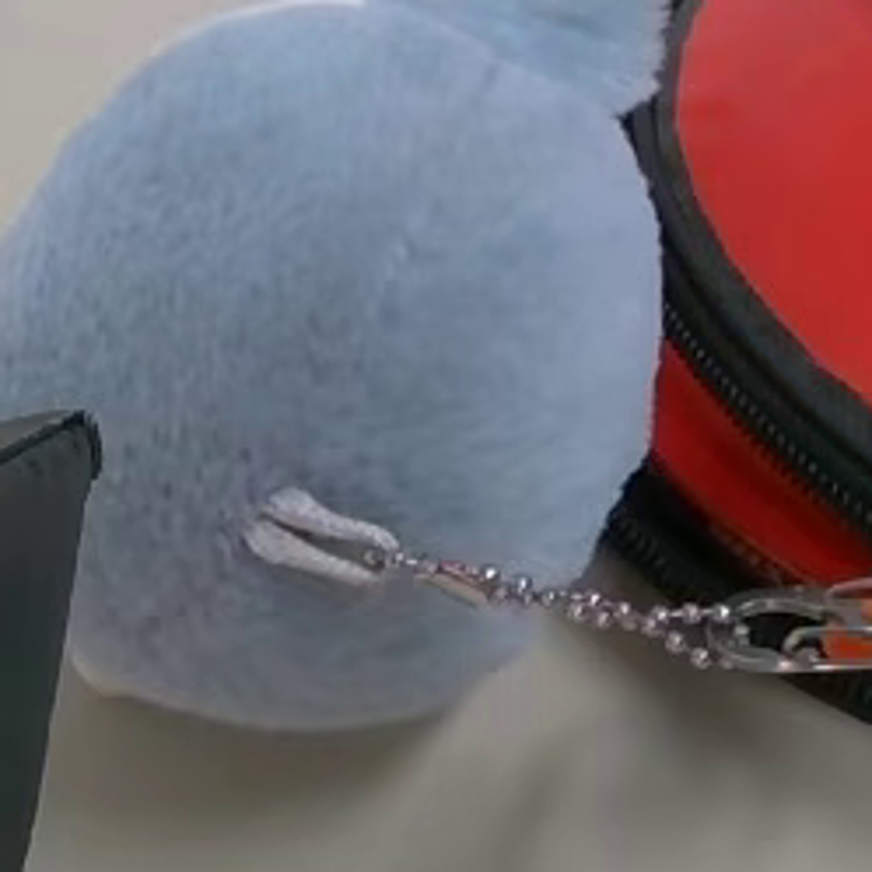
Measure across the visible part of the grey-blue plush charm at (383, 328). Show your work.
True size: about 6.5 cm
Edge pixels: (13, 226), (648, 402)
Size in pixels = sqrt((648 - 13)^2 + (402 - 226)^2) = 659 px
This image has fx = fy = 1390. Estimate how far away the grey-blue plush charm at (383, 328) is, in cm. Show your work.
Depth = focal length * true size / size in pixels = 1390 * 6.5 / 659 = 13.7 cm
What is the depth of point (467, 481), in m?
0.130
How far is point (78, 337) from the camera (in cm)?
12.9
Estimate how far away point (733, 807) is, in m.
0.167
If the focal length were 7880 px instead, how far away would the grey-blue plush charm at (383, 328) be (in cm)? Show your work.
Depth = focal length * true size / size in pixels = 7880 * 6.5 / 659 = 77.7 cm
